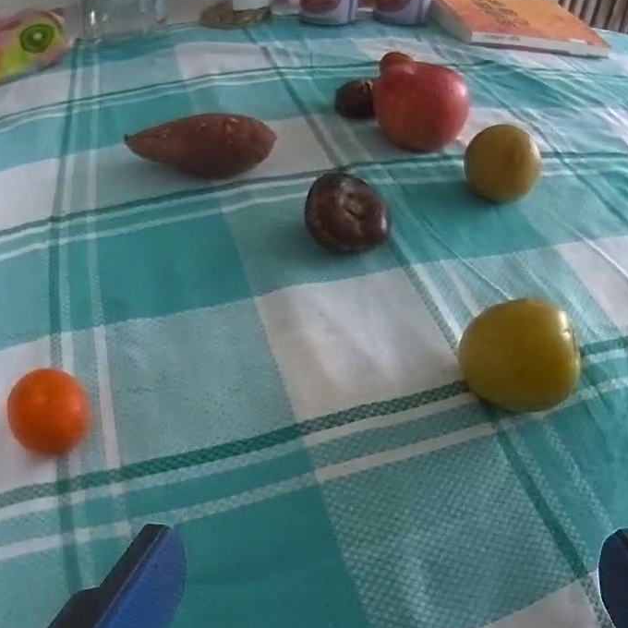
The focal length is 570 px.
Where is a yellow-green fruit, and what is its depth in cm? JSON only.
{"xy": [515, 354], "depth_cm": 22.0}
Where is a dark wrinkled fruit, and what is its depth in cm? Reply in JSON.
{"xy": [346, 216], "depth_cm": 27.9}
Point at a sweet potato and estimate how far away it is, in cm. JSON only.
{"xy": [202, 146], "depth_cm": 29.9}
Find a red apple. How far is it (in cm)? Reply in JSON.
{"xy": [423, 103], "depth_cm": 33.5}
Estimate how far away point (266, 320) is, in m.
0.26
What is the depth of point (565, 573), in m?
0.20
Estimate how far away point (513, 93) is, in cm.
46.9
